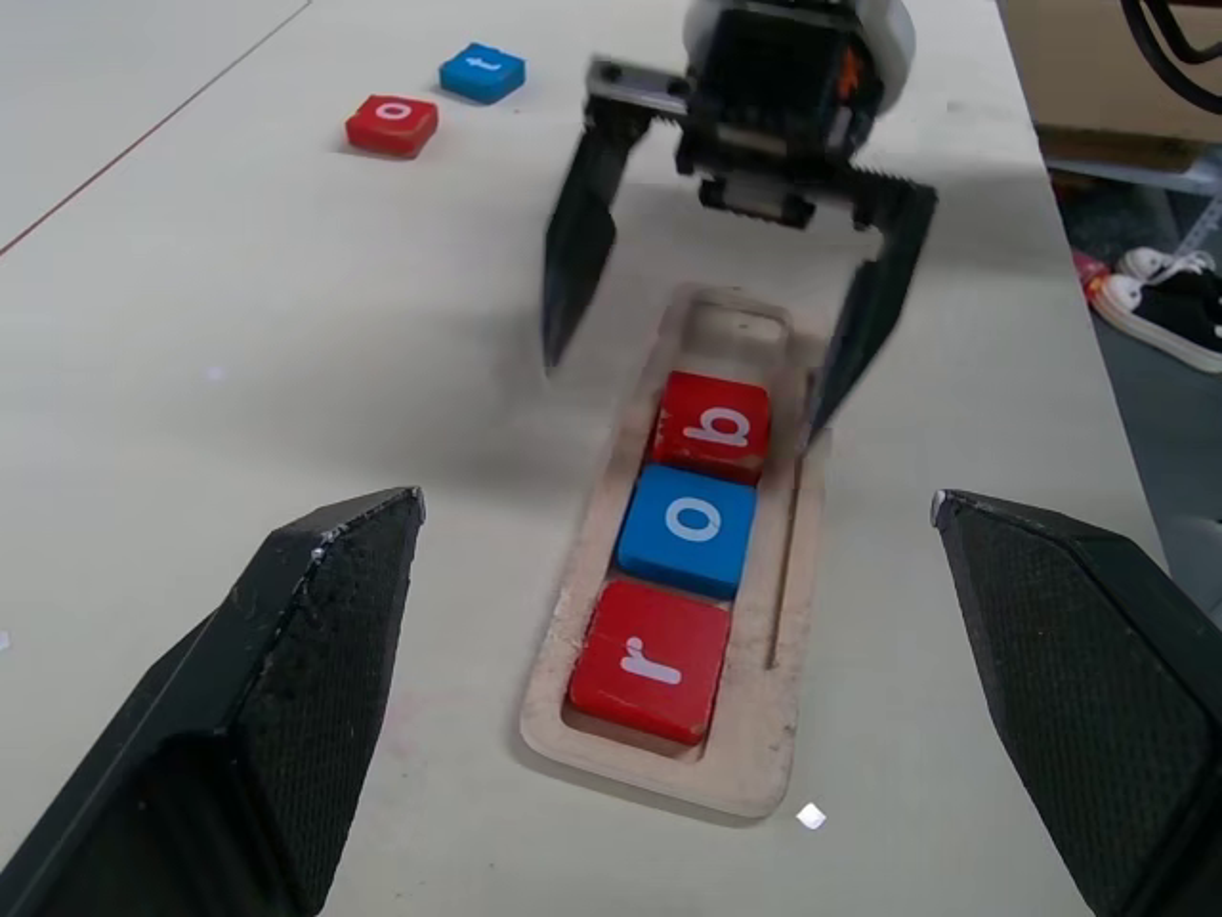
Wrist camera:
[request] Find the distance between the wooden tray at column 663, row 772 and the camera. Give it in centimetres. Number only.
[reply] 16.1
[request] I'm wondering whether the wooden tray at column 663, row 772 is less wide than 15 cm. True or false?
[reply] true
